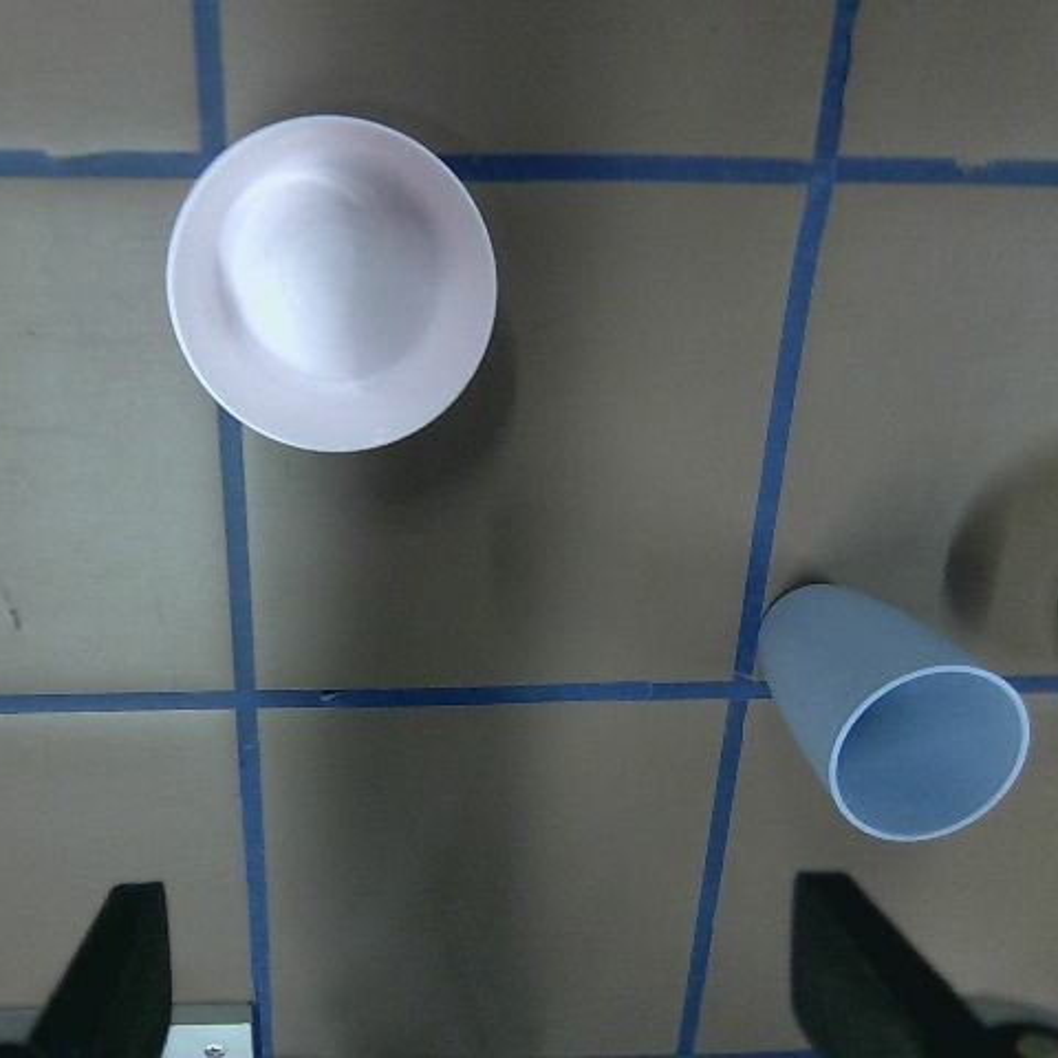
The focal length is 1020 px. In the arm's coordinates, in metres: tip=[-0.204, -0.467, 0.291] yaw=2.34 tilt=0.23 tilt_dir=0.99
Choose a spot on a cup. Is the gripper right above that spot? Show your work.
Cup: pixel (913, 737)
Spot straight below the gripper: (391, 442)
Error right in the picture ≈ 0.216 m
Error up in the picture ≈ -0.121 m
Picture right, in the arm's axes = (cos(yaw), sin(yaw)) = (cos(2.34), sin(2.34)) = (-0.696, 0.718)
Picture up, in the arm's axes = (-sin(yaw), cos(yaw)) = (-0.718, -0.696)
Move = error right × picture right + error up × picture up = 0.216 × (-0.696, 0.718) + (-0.121) × (-0.718, -0.696) = (-0.063, 0.239) m
Goal = tip + move = (-0.204, -0.467) + (-0.063, 0.239) = (-0.267, -0.228) m
Distance to move = √((-0.063)² + 0.239²) = 0.247 m
Lined up (within 0.02 m)? 0.247 ≥ 0.02, so no
